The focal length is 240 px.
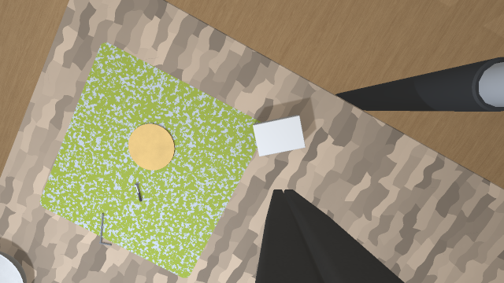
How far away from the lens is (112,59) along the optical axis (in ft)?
1.45

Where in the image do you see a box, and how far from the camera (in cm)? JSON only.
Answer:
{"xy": [279, 135], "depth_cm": 39.9}

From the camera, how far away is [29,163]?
1.573 ft

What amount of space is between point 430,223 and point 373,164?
16.0 centimetres

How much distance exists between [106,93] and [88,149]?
0.388ft

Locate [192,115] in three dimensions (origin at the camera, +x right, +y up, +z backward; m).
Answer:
(-0.112, 0.050, -0.448)

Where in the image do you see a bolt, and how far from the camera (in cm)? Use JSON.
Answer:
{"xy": [137, 192], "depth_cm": 46.8}

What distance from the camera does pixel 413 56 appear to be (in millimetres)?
1190

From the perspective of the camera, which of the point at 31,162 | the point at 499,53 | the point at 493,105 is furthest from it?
the point at 499,53

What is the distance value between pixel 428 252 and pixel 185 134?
522mm

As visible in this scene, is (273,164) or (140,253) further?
(140,253)

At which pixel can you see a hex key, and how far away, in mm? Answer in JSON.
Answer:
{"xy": [100, 233], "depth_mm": 488}

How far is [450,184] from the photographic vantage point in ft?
1.44

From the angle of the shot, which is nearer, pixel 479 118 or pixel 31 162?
pixel 31 162

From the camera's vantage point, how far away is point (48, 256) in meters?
0.51

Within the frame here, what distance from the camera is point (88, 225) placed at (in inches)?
19.30

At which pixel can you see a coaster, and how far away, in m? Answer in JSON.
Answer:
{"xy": [151, 146], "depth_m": 0.456}

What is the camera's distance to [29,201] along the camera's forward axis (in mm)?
491

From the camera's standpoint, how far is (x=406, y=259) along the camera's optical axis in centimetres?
46.3

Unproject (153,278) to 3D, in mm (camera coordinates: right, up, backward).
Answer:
(-206, -287, -499)

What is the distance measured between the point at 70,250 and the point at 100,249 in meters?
0.07
